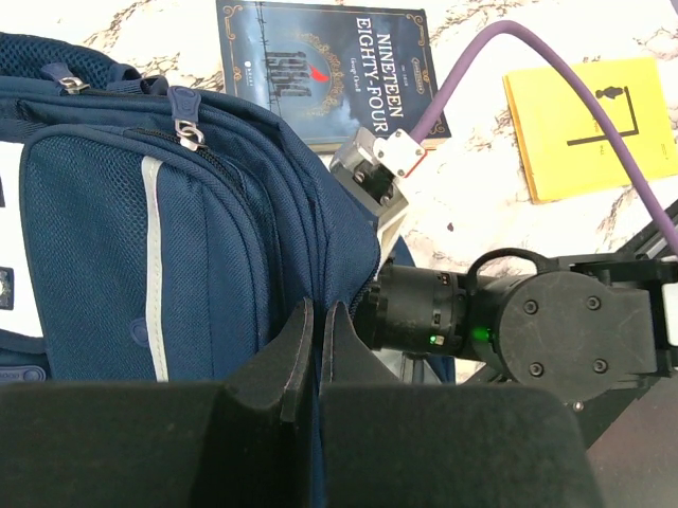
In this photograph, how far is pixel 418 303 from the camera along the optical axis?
25.0 centimetres

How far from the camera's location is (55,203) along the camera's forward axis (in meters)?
0.16

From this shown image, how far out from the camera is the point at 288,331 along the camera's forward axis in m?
0.11

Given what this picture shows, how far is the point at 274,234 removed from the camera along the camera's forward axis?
148 mm

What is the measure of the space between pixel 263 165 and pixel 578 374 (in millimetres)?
157

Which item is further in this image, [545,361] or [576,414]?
[576,414]

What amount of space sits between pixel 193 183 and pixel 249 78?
26.3 centimetres

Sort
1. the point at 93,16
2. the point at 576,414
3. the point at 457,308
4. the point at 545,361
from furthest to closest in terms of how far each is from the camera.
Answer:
the point at 576,414, the point at 93,16, the point at 457,308, the point at 545,361

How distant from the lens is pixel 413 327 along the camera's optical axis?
0.25m

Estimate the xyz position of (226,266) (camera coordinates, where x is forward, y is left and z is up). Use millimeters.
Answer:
(147, 41, -2)

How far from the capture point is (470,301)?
0.819 feet

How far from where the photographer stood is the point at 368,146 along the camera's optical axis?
210 mm

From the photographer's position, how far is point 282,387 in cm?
7.5

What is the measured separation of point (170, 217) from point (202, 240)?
14 millimetres

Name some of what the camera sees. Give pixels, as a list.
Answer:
- yellow booklet (593, 127)

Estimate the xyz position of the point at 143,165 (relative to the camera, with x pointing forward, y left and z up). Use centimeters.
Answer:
(14.8, 7.1, 3.4)

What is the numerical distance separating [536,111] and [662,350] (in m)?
0.32

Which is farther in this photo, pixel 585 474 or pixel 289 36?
pixel 289 36
